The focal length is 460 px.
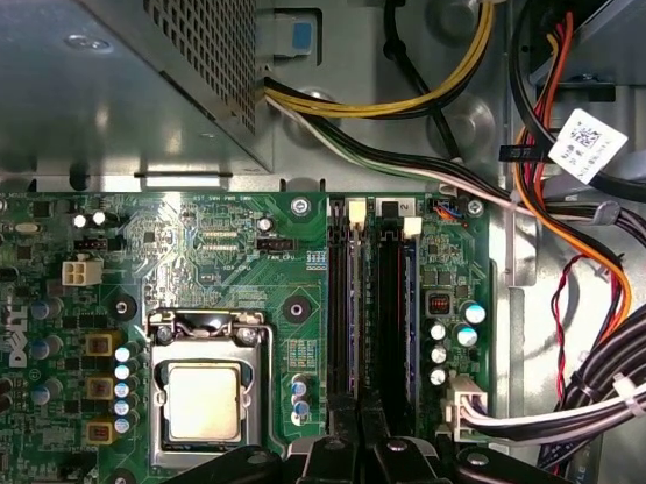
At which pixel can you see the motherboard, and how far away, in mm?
[238,242], 195 mm

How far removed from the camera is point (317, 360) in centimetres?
19.3

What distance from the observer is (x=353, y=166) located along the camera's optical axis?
0.656 ft

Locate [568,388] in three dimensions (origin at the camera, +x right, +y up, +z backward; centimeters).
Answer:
(7.5, -4.5, -14.1)

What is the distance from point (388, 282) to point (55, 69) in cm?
13.5

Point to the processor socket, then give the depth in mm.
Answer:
(204, 397), 190 mm

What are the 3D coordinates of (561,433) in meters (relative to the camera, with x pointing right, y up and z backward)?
(0.069, -0.056, -0.133)

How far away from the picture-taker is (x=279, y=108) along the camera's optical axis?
0.185 meters

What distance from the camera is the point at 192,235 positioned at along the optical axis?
0.196m

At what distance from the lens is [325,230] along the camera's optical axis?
194 millimetres

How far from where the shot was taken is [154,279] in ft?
0.645

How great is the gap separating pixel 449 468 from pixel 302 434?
0.104m

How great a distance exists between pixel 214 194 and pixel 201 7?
0.100 m

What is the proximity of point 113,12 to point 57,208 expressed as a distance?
6.34 inches

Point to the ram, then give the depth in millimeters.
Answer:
(353,300), 185 millimeters

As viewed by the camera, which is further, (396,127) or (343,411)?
(396,127)

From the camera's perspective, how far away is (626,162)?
0.115 m

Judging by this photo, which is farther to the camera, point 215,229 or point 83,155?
point 215,229

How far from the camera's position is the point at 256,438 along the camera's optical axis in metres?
0.189
